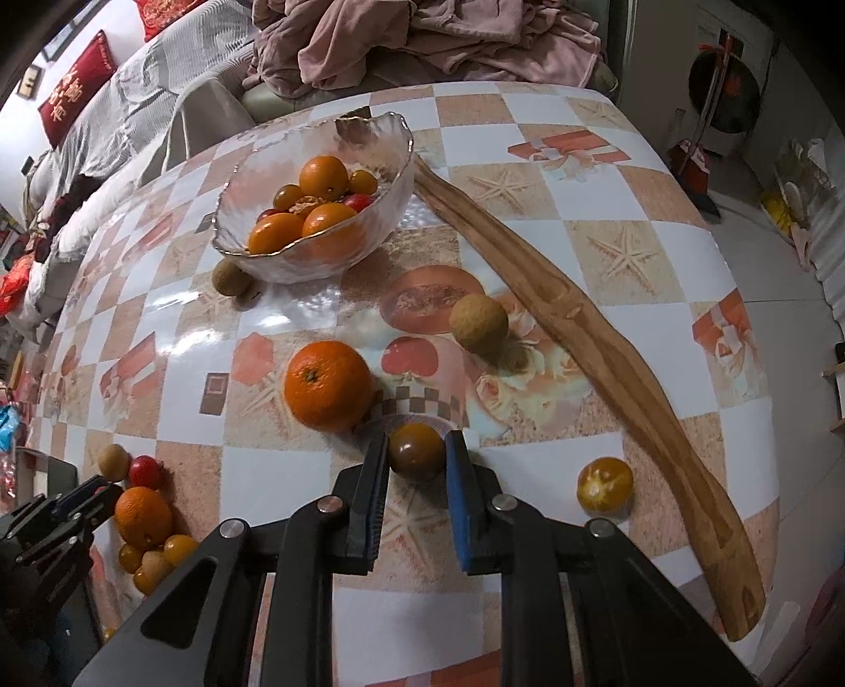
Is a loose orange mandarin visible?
yes
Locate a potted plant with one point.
not in this picture
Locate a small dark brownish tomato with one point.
(415, 452)
